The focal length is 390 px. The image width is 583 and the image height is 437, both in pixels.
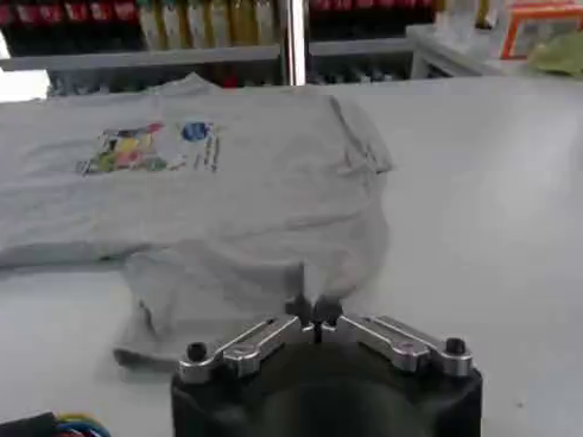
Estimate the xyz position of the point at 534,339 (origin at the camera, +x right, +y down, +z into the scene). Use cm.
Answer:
(15.1, 7.5, 23.6)

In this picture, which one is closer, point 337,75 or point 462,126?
point 462,126

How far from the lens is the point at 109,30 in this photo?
1245 millimetres

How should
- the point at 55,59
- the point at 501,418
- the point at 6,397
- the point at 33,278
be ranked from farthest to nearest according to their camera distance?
1. the point at 55,59
2. the point at 33,278
3. the point at 6,397
4. the point at 501,418

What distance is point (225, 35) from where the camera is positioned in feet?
4.150

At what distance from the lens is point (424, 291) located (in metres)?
0.276

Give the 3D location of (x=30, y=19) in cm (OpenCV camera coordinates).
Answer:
(-79.2, -60.2, 121.7)

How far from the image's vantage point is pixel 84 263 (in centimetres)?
31.4

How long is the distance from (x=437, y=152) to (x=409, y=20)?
3.251 feet

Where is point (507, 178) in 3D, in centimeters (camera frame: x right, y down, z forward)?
(23.7, -4.3, 42.2)

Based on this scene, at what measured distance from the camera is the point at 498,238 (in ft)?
1.079

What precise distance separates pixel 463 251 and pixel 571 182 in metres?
0.197

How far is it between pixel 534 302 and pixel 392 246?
10.9 centimetres

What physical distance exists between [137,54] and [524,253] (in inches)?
49.98

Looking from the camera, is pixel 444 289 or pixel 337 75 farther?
pixel 337 75

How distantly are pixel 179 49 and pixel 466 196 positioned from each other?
1155 millimetres

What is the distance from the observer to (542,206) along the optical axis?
0.371 meters

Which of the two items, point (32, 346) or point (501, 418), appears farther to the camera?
point (32, 346)

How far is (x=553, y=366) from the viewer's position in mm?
219

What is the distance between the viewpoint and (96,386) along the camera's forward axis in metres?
0.221

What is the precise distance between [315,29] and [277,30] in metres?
0.123

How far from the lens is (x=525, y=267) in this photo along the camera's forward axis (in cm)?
29.4

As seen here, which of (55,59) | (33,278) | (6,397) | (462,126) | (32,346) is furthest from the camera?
(55,59)
